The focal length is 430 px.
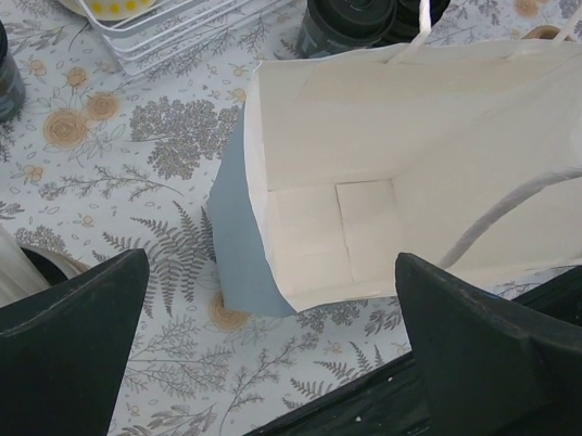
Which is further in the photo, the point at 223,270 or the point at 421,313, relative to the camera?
the point at 223,270

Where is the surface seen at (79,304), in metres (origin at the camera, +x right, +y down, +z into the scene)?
(-0.050, 0.020, 0.098)

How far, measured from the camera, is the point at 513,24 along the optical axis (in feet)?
1.900

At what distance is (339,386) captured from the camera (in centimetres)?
43.3

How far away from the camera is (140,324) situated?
39.2cm

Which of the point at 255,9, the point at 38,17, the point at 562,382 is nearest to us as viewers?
the point at 562,382

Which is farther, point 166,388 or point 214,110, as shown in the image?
point 214,110

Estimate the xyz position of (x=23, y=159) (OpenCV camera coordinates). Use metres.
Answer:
(-0.252, -0.055, 0.387)

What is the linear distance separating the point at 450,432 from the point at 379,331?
1.174 ft

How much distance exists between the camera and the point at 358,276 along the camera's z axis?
1.503 feet

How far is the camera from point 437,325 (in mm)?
115

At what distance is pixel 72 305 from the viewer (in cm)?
9.4

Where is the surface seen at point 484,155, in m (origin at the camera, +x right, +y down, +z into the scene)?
(0.152, -0.049, 0.338)

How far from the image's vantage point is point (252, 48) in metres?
0.470

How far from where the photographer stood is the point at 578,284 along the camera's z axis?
0.533m

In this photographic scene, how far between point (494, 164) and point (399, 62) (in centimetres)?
16.5

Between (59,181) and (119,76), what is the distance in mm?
123

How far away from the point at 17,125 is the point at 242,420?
1.158ft

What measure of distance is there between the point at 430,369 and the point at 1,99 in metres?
0.381

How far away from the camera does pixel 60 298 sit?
9.5 cm

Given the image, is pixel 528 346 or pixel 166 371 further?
pixel 166 371

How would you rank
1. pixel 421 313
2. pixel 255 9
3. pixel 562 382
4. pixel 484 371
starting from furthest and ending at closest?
1. pixel 255 9
2. pixel 421 313
3. pixel 484 371
4. pixel 562 382

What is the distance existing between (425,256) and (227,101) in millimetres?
264
